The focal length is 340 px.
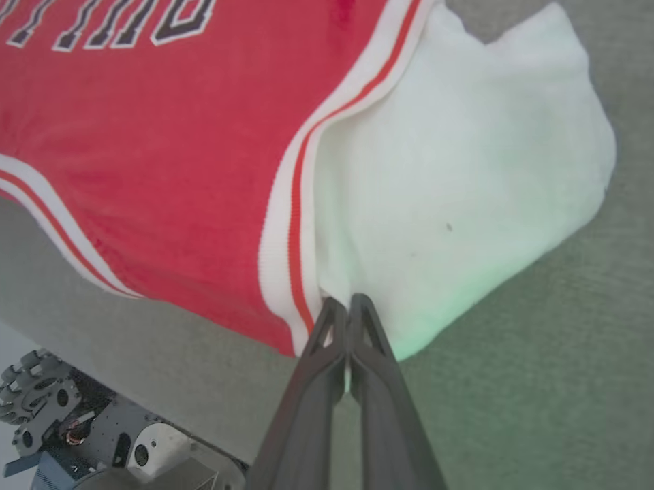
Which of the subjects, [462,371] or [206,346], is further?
[206,346]

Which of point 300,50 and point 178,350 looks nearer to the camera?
point 300,50

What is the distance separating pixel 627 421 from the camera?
0.106 meters

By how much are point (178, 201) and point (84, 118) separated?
0.074m

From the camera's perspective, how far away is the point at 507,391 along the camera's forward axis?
0.394 feet

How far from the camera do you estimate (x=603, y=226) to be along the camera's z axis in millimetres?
110

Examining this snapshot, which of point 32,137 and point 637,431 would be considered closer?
point 637,431

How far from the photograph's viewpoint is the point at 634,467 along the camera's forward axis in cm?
10.5

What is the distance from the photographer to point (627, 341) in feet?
0.351

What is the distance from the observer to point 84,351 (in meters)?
0.203

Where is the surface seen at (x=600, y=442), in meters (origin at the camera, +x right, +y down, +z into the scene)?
(0.094, 0.068, 0.109)

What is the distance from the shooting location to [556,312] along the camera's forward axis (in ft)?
0.377

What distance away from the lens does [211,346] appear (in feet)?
0.553

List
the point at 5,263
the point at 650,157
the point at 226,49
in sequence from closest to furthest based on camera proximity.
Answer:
1. the point at 650,157
2. the point at 226,49
3. the point at 5,263

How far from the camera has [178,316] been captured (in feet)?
0.577

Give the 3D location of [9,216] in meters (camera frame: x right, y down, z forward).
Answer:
(-0.214, -0.020, 0.229)

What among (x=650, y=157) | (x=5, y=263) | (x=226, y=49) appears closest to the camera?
(x=650, y=157)

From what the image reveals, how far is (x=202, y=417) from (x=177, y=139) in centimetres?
13.5

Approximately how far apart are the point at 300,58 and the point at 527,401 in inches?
6.14

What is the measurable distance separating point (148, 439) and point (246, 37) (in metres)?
0.426

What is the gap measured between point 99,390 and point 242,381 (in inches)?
14.96

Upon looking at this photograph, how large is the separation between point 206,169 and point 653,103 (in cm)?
16.9

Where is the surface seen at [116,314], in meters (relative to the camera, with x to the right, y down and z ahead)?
(-0.118, 0.039, 0.193)
